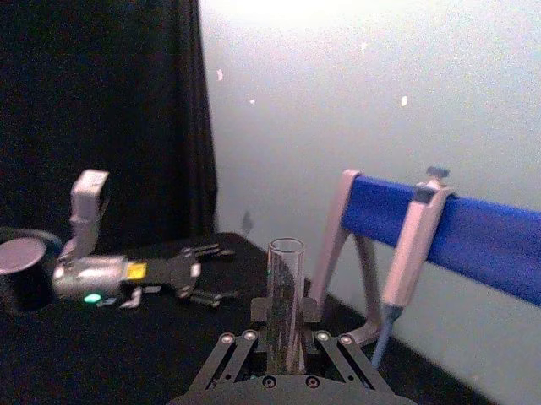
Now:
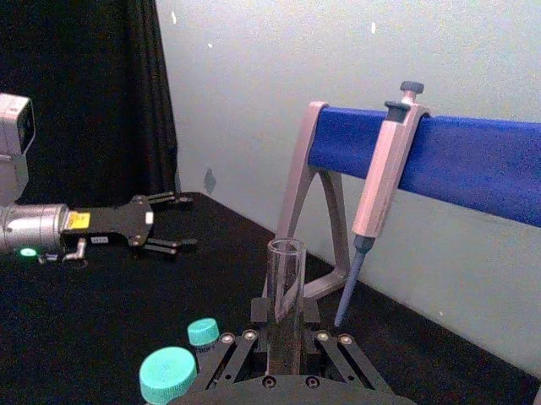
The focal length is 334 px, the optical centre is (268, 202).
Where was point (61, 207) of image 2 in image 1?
[122, 258]
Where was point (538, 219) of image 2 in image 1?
out of view
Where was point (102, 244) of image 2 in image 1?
[153, 293]
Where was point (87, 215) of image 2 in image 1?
[142, 266]
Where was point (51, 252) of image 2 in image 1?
[110, 297]
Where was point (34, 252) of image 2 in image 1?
[96, 298]
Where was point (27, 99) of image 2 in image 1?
[105, 174]
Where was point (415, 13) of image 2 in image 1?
[443, 93]
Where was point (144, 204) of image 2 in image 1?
[191, 257]
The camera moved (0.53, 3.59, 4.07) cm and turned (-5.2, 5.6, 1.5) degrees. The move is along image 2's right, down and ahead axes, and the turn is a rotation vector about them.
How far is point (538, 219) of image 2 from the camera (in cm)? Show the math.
Same point in image 1: out of view, so can't triangulate
Depth ~ 22.0 cm
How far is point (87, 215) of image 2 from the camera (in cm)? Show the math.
Same point in image 1: (142, 266)
Lens distortion: small
With the camera's turn undone = (142, 266) rotated by (5.2, -5.6, -1.5) degrees = (107, 241)
Shift in y = 241 - 215 = 26 px
Pixels from centre = 241 - 202 = 39 px
Depth = (focal length * move down - pixels from centre * move ahead) / shift = (334 * 3.59 - 39 * 4.07) / 26 = (1199.06 - 158.73) / 26 = 1040.33 / 26 = 40.0 cm
